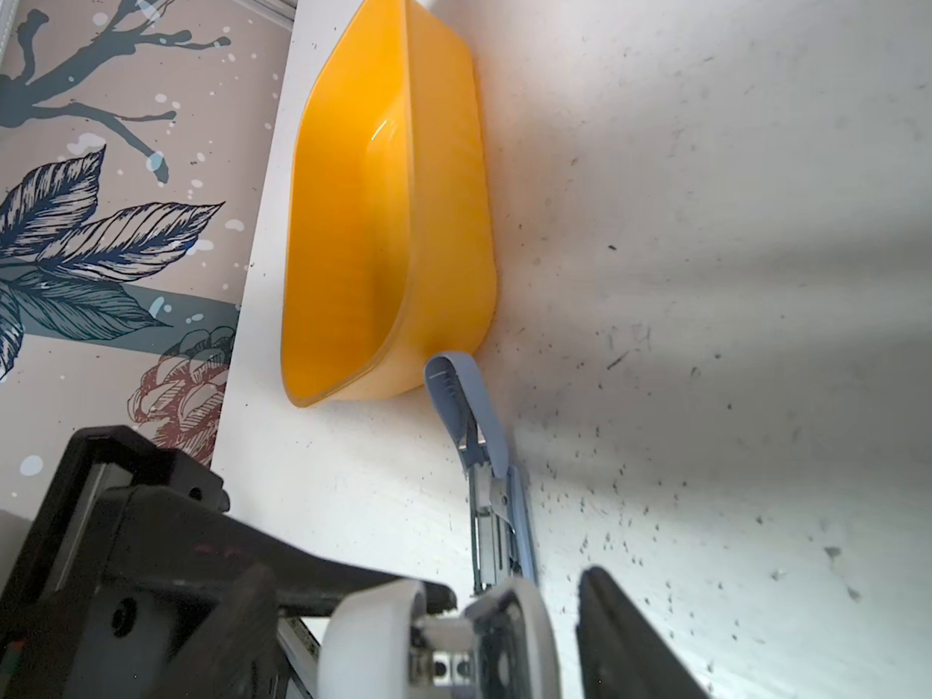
(1) sideways offset the yellow tray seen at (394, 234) vs gripper
Report lengths in cm. No need to be exact. Answer in a sentence.
Solution: The side offset from the fingertips to the yellow tray works out to 2 cm to the left.
(2) I need the approach-axis distance from the fingertips to the yellow tray. Report lengths in cm. No need to be exact. Answer in a sentence.
Solution: The fingertips would draw even with the yellow tray after a forward move of 30 cm.
